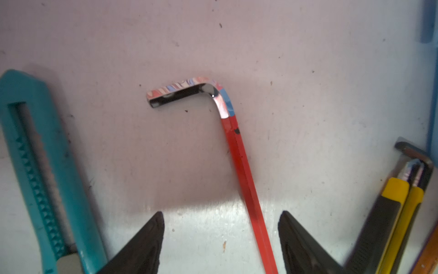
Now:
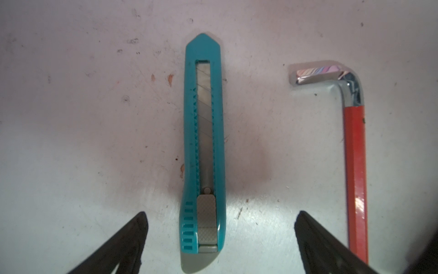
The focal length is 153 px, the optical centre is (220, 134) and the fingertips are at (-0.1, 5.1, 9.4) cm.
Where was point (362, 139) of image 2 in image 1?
[242, 149]
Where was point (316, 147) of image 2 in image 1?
[201, 166]
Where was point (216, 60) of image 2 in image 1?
[35, 99]
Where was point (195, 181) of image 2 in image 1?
[49, 245]
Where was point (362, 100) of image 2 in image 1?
[234, 109]
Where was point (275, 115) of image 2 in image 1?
[145, 142]
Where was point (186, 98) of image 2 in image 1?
[10, 151]
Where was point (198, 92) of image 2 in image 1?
[29, 140]
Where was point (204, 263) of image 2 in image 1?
out of view
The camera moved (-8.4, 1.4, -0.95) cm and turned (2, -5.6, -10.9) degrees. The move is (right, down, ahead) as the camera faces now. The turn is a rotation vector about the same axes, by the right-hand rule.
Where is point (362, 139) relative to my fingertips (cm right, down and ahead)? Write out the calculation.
Same point in image 1: (242, 149)
Lens distortion: small
With the camera's turn undone = (242, 149) rotated by (-2, 5.6, 10.9) degrees = (254, 160)
Shift in x = 254 - 362 = -108 px
Pixels from centre = 254 - 220 = 34 px
Depth = (focal length · move right - pixels from centre · move ahead) / shift = (153 · (-8.4) - 34 · (-0.95)) / (-108) = (-1285.2 - (-32.3)) / (-108) = -1252.9 / (-108) = 11.6 cm
Right of the camera = (x - centre x) · depth / focal length = (362 - 220) · 11.6 / 153 = 10.8 cm
Down from the camera = (y - centre y) · depth / focal length = (139 - 134) · 11.6 / 153 = 0.4 cm
Offset = (right, down, depth) - fingertips = (10.8, 0.4, 11.6) - (-0.1, 5.1, 9.4) = (10.9, -4.7, 2.2) cm
Between the fingers? no
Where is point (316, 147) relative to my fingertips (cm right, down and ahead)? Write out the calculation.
Same point in image 1: (201, 166)
Lens distortion: small
With the camera's turn undone = (201, 166) rotated by (-2, 5.6, 10.9) degrees = (210, 169)
Shift in x = 210 - 316 = -106 px
Pixels from centre = 210 - 220 = -10 px
Depth = (focal length · move right - pixels from centre · move ahead) / shift = (153 · (-8.4) - (-10) · (-0.95)) / (-106) = (-1285.2 - 9.5) / (-106) = -1294.7 / (-106) = 12.2 cm
Right of the camera = (x - centre x) · depth / focal length = (316 - 220) · 12.2 / 153 = 7.7 cm
Down from the camera = (y - centre y) · depth / focal length = (147 - 134) · 12.2 / 153 = 1.0 cm
Offset = (right, down, depth) - fingertips = (7.7, 1.0, 12.2) - (-0.1, 5.1, 9.4) = (7.8, -4.1, 2.8) cm
Between the fingers? no
